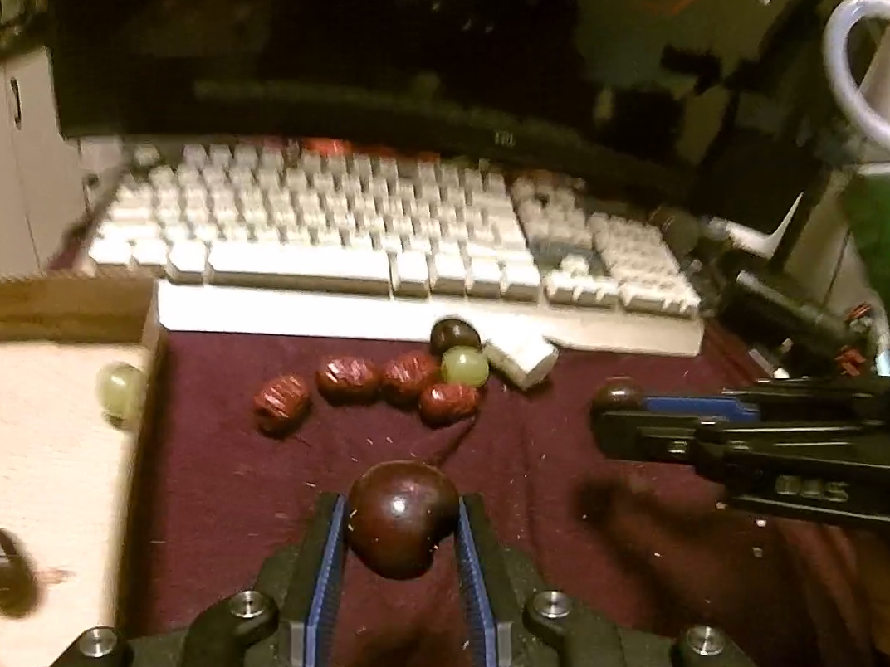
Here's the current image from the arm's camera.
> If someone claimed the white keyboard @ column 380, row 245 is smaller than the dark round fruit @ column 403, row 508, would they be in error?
Yes
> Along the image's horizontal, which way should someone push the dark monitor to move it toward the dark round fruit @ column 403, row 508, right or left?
Left
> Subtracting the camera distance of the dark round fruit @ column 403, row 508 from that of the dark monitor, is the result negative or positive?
Positive
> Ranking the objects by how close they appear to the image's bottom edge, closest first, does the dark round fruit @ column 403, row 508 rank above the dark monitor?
Yes
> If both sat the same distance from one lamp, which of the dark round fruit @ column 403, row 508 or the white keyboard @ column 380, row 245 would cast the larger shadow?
The white keyboard
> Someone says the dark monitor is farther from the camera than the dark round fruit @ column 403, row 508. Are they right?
Yes
